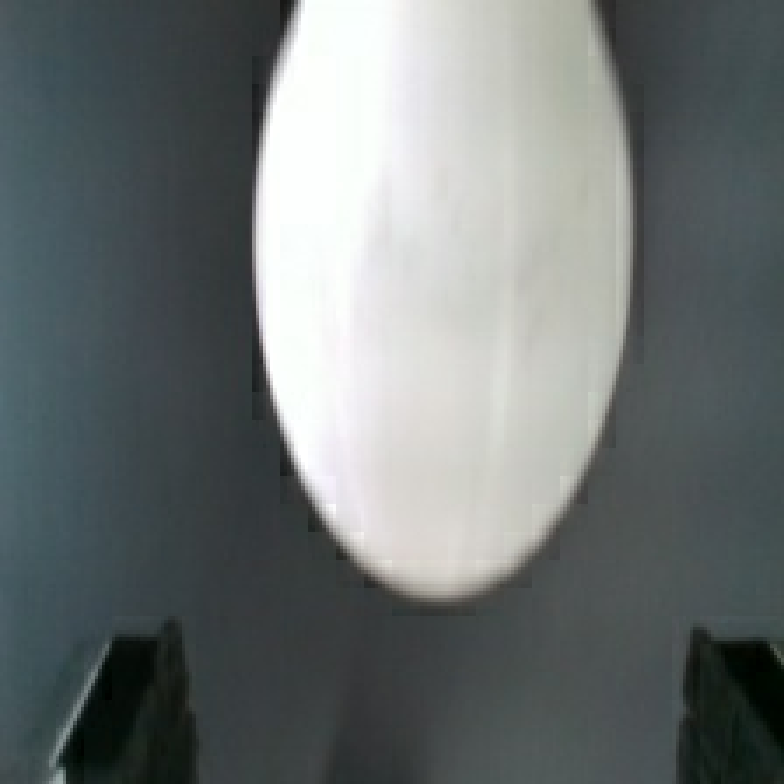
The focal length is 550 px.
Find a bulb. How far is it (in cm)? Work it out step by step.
Location: (442, 222)
Opposite edges: (257, 301), (628, 301)
Span in pixels = 628 - 257 = 371 px
Physical span ≈ 5.2 cm
Depth = focal length × physical span / span in pixels = 550 × 5.2 / 371 = 7.7 cm
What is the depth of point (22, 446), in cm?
12.9
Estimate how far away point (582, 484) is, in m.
0.14
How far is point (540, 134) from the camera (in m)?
0.07
